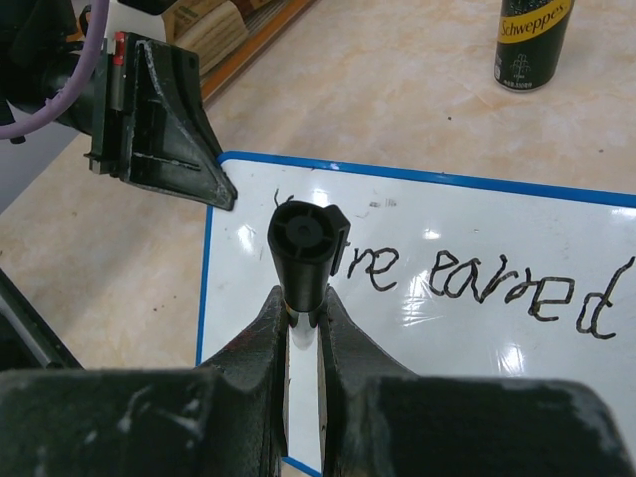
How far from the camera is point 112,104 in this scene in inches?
10.38

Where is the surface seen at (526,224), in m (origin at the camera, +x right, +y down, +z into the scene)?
(0.102, -0.007, 0.191)

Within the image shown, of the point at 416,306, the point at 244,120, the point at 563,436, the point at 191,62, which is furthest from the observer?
the point at 244,120

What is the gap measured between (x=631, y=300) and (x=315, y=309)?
15.4 cm

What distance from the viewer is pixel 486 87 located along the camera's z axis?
16.39 inches

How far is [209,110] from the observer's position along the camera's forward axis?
1.806 feet

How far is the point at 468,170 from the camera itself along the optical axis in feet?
1.227

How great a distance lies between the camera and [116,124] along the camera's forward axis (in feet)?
0.889

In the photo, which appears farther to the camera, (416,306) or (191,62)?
(191,62)

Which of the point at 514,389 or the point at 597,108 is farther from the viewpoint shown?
the point at 597,108

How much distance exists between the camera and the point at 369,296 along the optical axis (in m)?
0.235

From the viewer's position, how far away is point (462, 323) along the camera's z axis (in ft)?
0.685

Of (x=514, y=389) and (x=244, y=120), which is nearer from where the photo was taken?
(x=514, y=389)

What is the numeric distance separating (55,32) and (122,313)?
0.271 metres

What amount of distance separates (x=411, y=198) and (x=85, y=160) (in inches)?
21.87

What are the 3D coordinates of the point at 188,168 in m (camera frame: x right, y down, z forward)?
(-0.092, -0.050, 0.279)

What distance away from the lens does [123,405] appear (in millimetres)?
33

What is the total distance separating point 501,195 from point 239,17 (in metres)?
0.500

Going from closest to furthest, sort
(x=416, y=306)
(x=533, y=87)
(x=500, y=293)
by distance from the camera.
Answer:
(x=500, y=293), (x=416, y=306), (x=533, y=87)

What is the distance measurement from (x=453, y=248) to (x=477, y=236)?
0.014 meters

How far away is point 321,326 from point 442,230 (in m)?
0.123

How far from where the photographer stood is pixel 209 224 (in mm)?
293

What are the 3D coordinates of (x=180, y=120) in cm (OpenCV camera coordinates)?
(-9.5, -8.1, 27.0)
